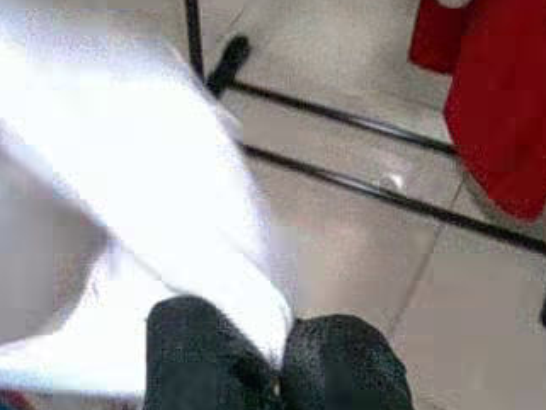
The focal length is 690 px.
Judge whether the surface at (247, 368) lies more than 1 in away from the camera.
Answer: Yep.
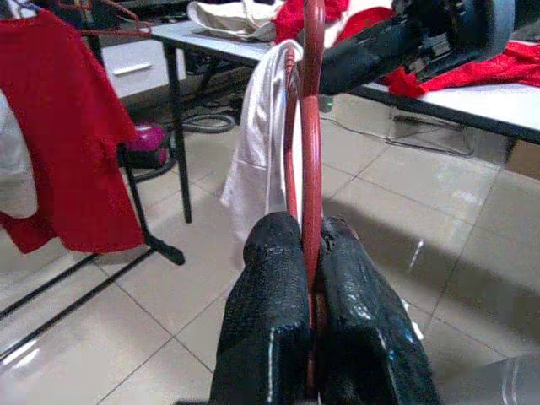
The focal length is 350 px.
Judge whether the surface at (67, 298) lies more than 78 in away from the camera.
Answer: Nope.
